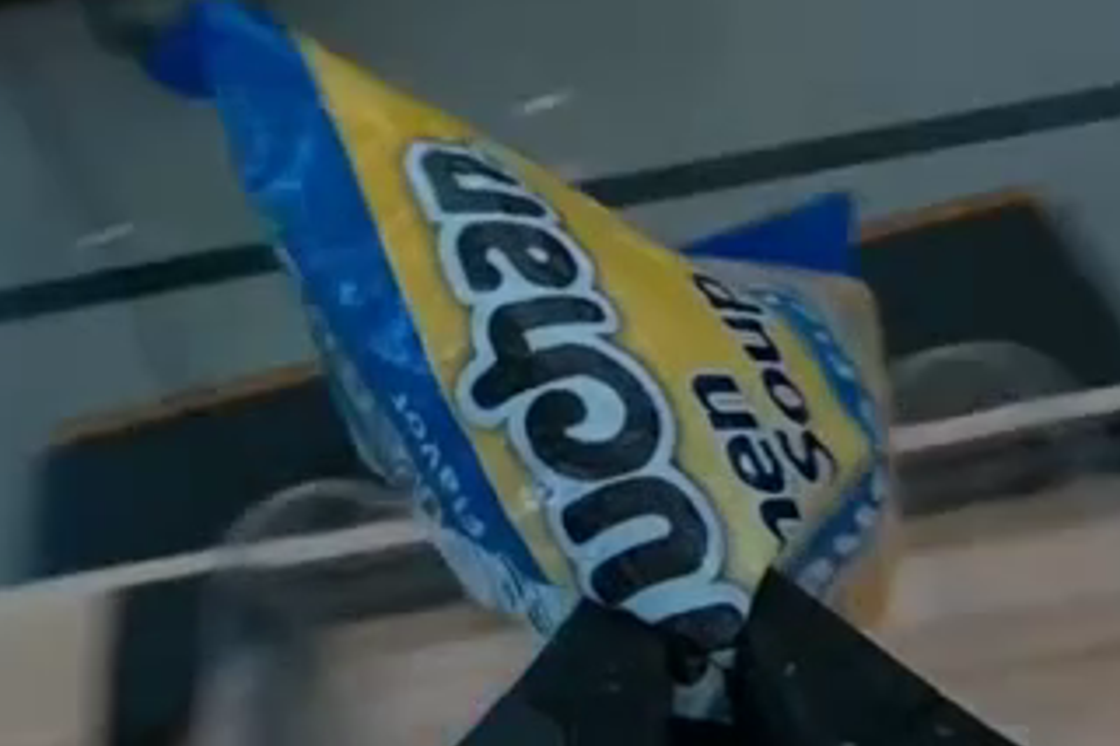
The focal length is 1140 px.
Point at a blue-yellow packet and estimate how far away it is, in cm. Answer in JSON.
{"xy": [607, 390], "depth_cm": 9.9}
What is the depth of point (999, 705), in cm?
39.4
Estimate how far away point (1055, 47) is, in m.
1.91
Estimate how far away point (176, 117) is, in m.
1.94
